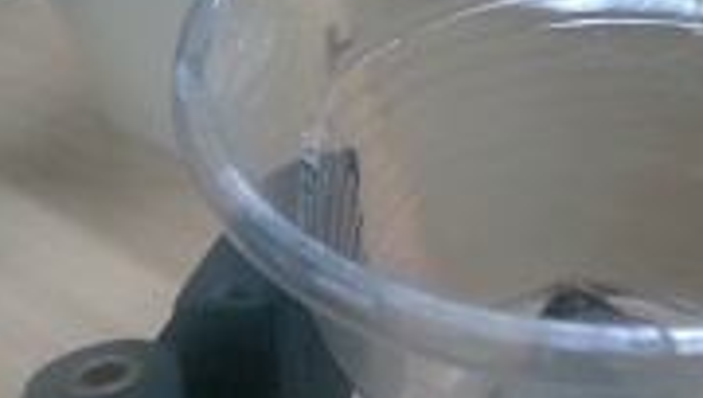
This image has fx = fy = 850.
> From where the camera stands, is the spot at (228, 333) or the spot at (173, 197) closer?
The spot at (228, 333).
> I'd like the distance from the camera to the spot at (134, 353).
2.9 inches.
> How far is the spot at (123, 357) from me, looking through this camera?
2.9 inches.
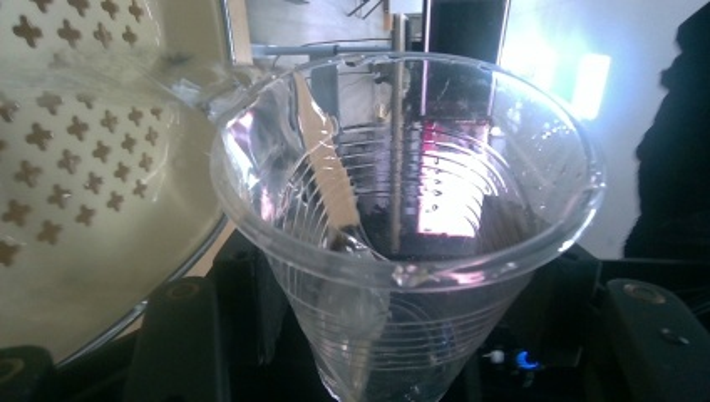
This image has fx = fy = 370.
> From where the camera stands, is the spot at (553, 314) or the spot at (89, 123) closer?
The spot at (553, 314).
> I'd like the distance from the camera to the spot at (580, 292).
2.8 inches.
> How far is the spot at (545, 334) from me, looking through this camera?
2.9 inches.
